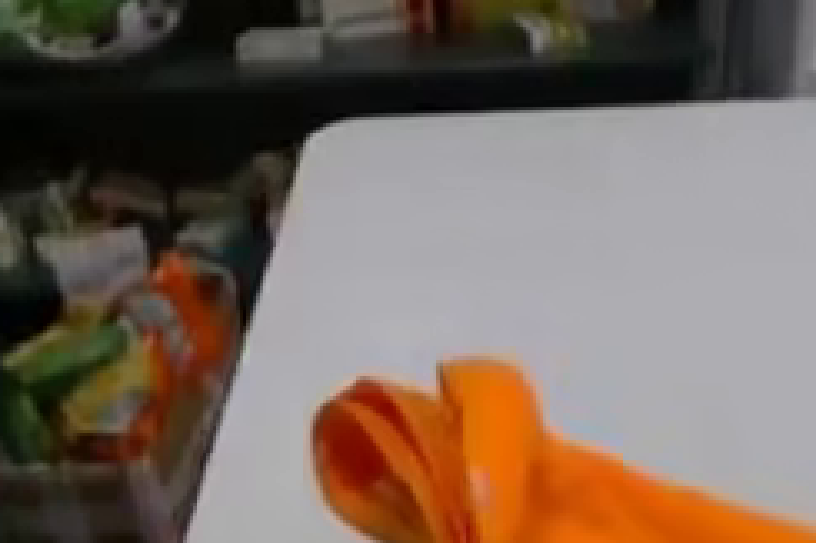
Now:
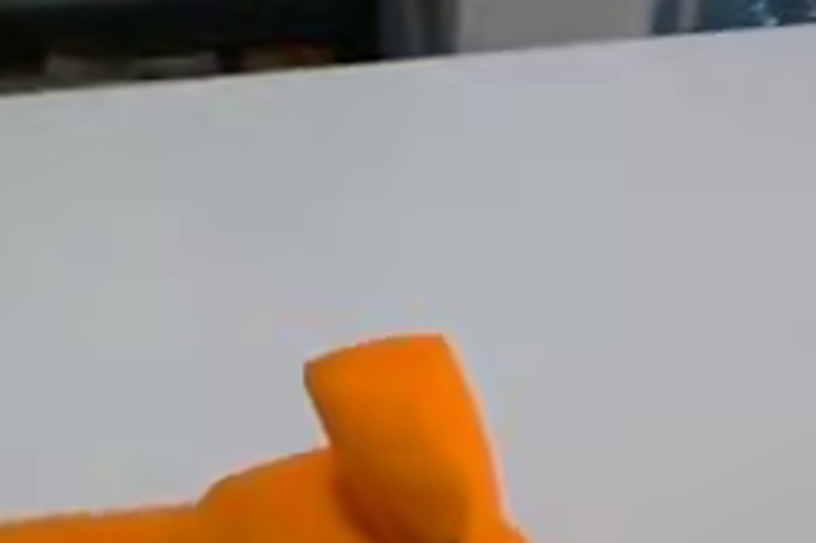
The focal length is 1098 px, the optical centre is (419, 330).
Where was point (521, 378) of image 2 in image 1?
out of view
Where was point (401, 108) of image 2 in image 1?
out of view
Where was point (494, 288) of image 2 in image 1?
out of view
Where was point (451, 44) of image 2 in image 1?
hidden
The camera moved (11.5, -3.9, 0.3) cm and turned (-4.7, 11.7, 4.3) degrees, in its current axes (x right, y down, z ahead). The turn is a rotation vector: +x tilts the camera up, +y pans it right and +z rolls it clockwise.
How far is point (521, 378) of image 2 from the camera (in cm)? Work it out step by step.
Same point in image 1: out of view, so can't triangulate
Estimated depth ≈ 40.5 cm
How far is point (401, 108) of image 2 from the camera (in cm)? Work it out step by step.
Same point in image 1: out of view, so can't triangulate
Estimated depth ≈ 56.7 cm
